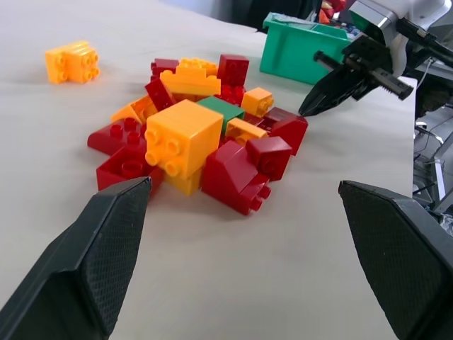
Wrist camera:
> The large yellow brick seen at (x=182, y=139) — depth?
It's roughly 16.4 cm from the lens.
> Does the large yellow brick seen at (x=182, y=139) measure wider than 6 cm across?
No.
